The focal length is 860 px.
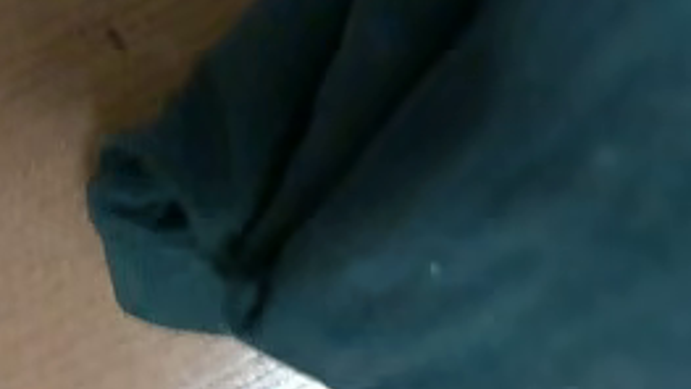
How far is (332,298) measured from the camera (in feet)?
0.603

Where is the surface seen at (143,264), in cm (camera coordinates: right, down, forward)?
(-4.0, 1.4, 18.4)

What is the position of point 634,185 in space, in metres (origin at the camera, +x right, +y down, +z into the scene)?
(0.065, -0.002, 0.186)

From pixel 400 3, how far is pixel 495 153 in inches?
1.49

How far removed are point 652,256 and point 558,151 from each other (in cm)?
3.3

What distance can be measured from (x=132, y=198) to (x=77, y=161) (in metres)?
0.014

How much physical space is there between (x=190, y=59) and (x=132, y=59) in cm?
1.1

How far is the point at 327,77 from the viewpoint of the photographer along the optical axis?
18.3 cm

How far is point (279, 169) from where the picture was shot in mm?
184

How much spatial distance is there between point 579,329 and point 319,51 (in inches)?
3.32

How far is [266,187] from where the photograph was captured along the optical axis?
0.604 feet

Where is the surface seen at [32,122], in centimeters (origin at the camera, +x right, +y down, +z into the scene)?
(-6.1, -1.5, 18.4)

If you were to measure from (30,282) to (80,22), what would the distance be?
5.4cm

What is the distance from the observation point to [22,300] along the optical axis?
0.188 m

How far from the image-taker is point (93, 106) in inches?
7.24

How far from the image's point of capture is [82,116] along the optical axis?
0.184 m

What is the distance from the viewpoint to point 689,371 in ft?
0.625

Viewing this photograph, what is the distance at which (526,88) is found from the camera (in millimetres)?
183
